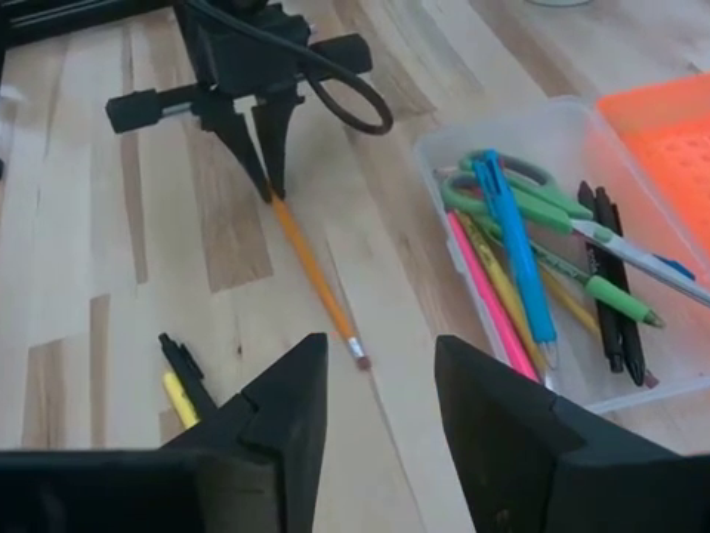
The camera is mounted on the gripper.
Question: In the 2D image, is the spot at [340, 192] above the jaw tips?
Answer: yep

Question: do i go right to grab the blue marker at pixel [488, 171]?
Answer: yep

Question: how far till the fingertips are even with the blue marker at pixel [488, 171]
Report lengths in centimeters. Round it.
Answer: 22 centimeters

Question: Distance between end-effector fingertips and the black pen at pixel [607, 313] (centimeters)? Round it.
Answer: 22 centimeters

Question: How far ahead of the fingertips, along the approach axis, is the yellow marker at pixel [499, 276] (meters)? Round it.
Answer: 0.19 meters

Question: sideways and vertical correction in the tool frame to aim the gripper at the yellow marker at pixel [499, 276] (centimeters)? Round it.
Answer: right: 9 centimeters / down: 5 centimeters

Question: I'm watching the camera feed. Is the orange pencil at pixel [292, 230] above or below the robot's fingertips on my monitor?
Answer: above

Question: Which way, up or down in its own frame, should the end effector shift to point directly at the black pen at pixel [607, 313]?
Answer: down

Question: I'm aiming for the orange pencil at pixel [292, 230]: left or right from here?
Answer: left

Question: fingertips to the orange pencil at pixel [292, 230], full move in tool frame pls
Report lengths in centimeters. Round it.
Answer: left: 5 centimeters / down: 4 centimeters / forward: 25 centimeters

